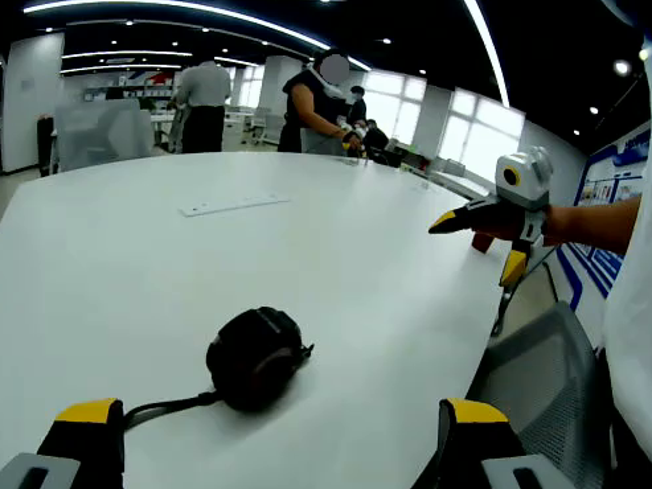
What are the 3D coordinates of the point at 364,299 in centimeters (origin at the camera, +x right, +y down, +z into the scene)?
(6.1, 8.5, 43.2)

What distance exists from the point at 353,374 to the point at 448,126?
630.9 cm

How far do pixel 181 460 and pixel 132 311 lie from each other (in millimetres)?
198

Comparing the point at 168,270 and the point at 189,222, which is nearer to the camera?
the point at 168,270

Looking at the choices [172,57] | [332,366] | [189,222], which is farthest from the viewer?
[172,57]

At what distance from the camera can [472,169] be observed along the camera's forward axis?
204.64 inches

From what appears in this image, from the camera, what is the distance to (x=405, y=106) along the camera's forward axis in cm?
572.4

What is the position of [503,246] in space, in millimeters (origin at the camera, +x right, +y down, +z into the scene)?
(761, -14, 1025)

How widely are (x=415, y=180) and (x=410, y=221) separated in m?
1.064

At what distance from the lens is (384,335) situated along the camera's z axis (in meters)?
0.366

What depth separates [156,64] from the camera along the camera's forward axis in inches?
187.85

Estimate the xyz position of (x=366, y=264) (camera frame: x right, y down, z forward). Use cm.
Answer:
(7.9, 3.8, 53.4)

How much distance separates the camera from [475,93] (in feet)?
15.586

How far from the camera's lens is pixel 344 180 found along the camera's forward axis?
1162 mm

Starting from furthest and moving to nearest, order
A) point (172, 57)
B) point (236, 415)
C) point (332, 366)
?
point (172, 57) > point (332, 366) > point (236, 415)

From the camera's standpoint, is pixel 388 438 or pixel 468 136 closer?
pixel 388 438

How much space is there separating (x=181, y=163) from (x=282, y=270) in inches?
28.67

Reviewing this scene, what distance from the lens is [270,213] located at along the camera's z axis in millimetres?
639

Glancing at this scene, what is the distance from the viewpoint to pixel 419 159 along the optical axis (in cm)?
544.7

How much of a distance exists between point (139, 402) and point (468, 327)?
496 mm

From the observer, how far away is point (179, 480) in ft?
0.446

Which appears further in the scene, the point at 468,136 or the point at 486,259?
the point at 468,136

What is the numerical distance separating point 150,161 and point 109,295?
77.9 cm
